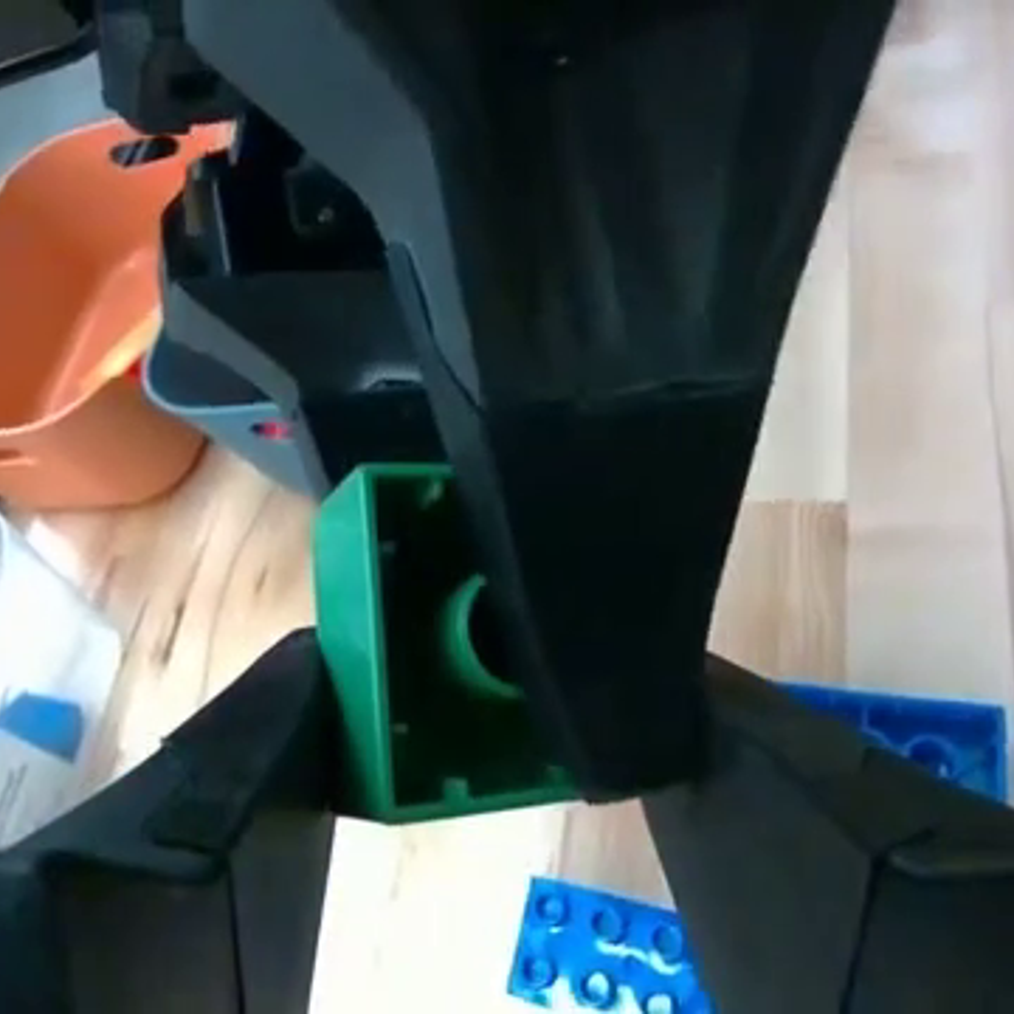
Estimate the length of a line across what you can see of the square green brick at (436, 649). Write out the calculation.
Physical size ≈ 3.4 cm
Opposite edges: (409, 461), (461, 815)
Size in pixels = √((461 − 409)² + (815 − 461)²) = 358 px
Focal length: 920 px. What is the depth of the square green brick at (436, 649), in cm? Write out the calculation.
Depth = focal length × physical size / size in pixels = 920 × 3.4 / 358 = 8.7 cm
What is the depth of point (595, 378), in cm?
7.6
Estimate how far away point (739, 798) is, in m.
0.08
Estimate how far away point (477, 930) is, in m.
0.28
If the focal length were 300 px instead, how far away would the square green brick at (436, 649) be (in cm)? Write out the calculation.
Depth = focal length × physical size / size in pixels = 300 × 3.4 / 358 = 2.8 cm
